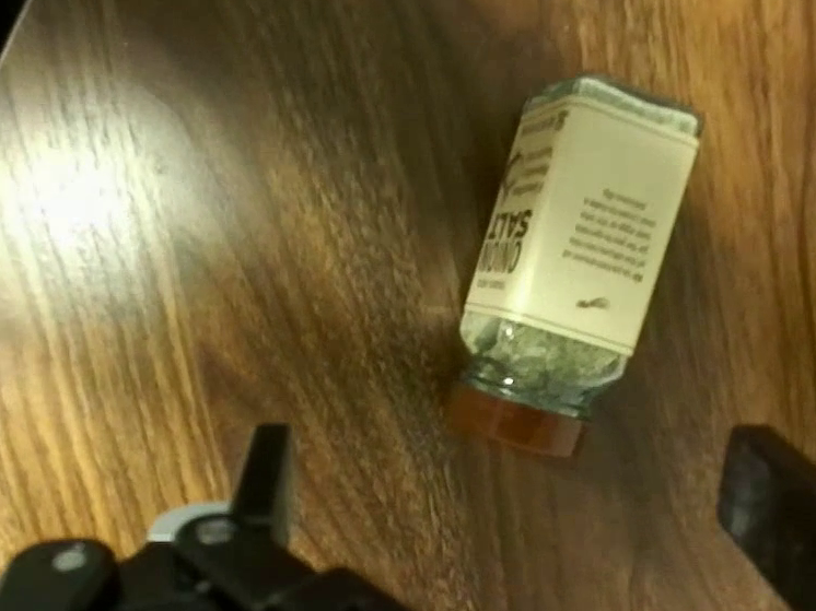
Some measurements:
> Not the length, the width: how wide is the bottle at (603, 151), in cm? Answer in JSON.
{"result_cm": 5.2}
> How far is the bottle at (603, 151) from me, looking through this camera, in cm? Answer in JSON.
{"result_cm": 22.0}
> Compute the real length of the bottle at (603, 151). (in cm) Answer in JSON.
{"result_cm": 10.4}
